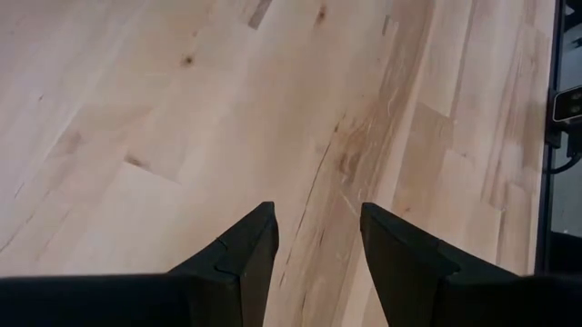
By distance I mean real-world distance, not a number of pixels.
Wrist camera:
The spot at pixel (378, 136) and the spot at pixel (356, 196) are 7 centimeters apart.
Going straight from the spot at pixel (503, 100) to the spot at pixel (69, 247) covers 45 centimeters.
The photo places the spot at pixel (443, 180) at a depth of 30 centimeters.
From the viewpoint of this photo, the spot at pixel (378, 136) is 29 centimeters away.
